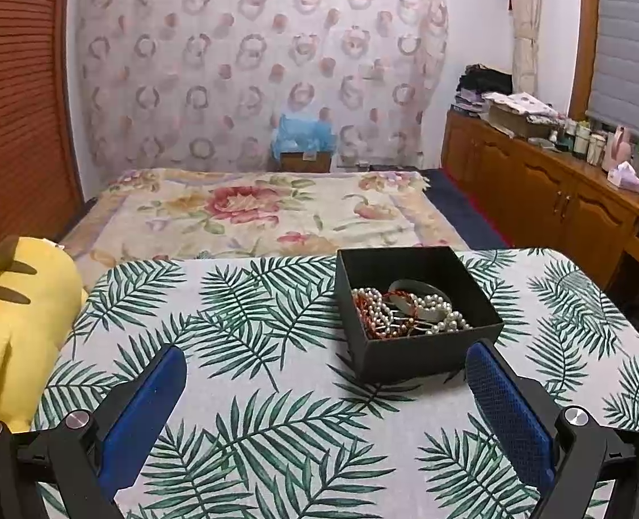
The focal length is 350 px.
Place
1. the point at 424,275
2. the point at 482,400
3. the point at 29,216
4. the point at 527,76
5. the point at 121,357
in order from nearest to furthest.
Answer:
1. the point at 482,400
2. the point at 121,357
3. the point at 424,275
4. the point at 29,216
5. the point at 527,76

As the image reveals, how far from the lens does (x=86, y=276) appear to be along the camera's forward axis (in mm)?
706

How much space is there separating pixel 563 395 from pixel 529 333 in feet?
0.291

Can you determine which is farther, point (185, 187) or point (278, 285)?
point (185, 187)

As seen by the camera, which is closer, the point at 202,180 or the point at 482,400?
the point at 482,400

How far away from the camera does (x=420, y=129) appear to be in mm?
2114

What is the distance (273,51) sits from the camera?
5.818 ft

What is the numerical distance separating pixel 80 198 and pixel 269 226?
0.778m

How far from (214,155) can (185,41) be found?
0.745m

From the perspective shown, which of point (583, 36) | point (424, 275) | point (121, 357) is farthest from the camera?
point (583, 36)

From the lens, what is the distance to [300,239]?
101.2 centimetres

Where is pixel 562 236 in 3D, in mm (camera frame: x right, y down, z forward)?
(1087, -92, 1287)

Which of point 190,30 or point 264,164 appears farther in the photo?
point 264,164

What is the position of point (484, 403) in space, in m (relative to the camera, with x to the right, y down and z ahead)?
(0.052, 0.046, 0.094)

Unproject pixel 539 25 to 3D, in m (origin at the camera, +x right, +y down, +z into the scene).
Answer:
(1.394, -1.473, 1.511)

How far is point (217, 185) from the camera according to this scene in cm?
132.4

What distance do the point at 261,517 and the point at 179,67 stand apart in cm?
213.5

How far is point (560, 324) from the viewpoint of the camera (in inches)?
13.53

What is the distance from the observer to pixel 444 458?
22.4cm

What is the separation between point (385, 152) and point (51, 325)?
2097 millimetres

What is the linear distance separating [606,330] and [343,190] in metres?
1.124

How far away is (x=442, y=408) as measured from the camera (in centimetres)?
26.2

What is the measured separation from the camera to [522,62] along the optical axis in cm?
164.5
